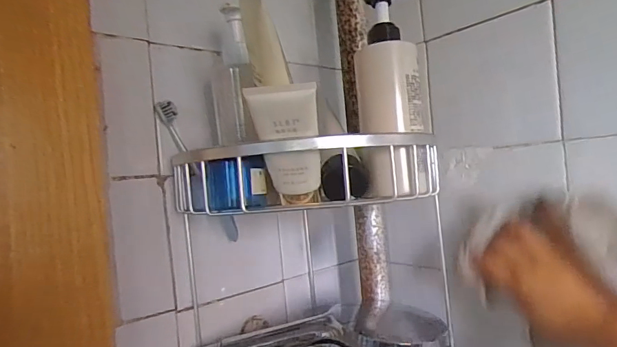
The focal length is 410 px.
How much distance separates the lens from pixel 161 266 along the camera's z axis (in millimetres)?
442

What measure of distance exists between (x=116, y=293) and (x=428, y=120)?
420mm

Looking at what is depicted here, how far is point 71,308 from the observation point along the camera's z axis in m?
0.375

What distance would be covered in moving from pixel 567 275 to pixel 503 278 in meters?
0.060

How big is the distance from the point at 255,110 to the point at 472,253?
291 mm

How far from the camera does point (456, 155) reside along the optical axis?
0.503 metres

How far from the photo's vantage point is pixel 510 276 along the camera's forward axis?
0.415 metres

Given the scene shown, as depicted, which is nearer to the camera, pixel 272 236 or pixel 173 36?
pixel 173 36

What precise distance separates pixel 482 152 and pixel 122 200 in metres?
0.405

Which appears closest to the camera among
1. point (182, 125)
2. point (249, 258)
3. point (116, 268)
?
point (116, 268)

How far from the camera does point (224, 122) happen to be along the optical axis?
446 millimetres

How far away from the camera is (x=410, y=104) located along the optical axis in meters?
0.406

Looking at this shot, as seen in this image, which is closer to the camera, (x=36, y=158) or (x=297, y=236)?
(x=36, y=158)

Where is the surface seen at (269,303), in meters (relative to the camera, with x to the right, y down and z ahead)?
(-0.050, 0.167, 0.523)

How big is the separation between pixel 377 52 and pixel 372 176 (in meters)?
0.128

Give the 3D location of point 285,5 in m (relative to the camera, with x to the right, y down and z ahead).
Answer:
(-0.033, -0.238, 0.578)

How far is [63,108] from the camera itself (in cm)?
37.3

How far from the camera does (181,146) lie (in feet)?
1.492

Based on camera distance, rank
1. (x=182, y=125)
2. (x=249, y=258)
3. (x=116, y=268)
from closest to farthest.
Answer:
(x=116, y=268) < (x=182, y=125) < (x=249, y=258)

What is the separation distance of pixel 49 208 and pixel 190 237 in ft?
0.482

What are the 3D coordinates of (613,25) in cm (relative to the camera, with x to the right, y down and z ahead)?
(29.8, -14.5, 39.8)

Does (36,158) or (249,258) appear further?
(249,258)

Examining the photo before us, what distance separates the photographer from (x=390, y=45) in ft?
1.354
